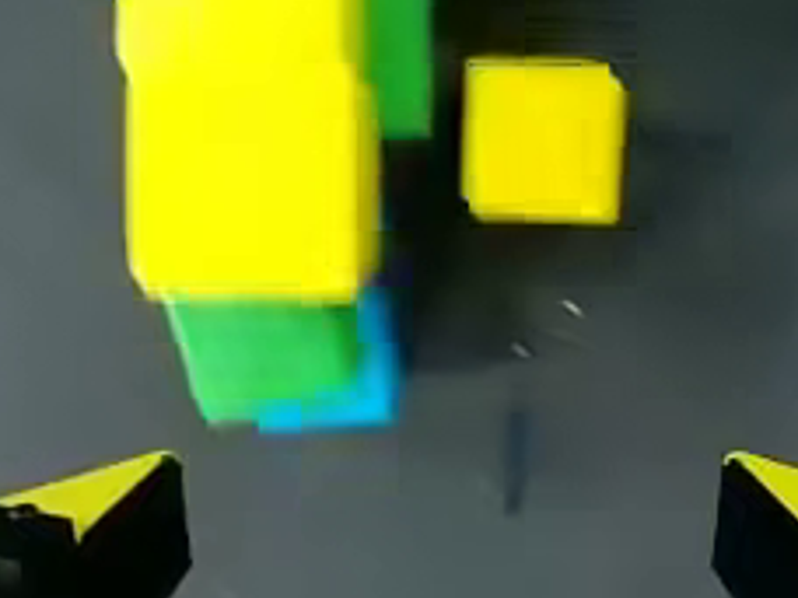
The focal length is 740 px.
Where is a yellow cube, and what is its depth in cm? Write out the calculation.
Position in the image: (544, 124)
Edges: (540, 222), (546, 61)
Apparent size = sqrt((546 - 540)**2 + (222 - 61)**2) = 161 px
Physical size ~ 3.3 cm
Distance from the camera = focal length * physical size / apparent size = 740 * 3.3 / 161 = 15.2 cm
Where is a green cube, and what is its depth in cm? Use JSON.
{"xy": [257, 354], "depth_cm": 12.3}
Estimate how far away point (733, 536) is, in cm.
9.5
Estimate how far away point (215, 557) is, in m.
0.186
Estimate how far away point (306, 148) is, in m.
0.091
